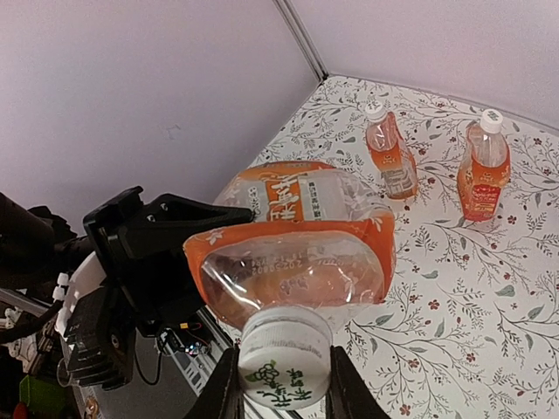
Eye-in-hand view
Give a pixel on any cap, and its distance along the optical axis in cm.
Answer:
(286, 356), 7.5 centimetres
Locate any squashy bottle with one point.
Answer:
(297, 240)
